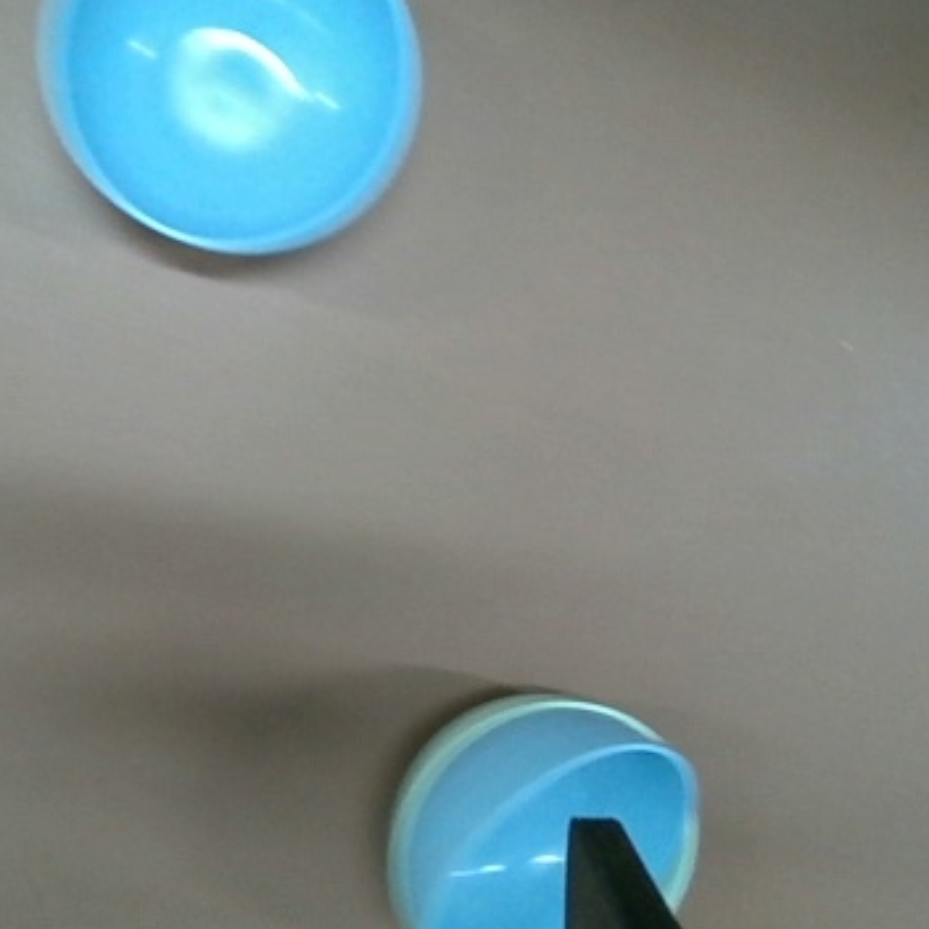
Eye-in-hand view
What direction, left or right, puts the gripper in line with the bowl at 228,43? left
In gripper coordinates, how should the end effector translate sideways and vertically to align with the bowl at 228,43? 3.3 centimeters to the left and 20.6 centimeters up
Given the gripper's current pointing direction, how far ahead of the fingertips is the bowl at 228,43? 27.0 centimeters
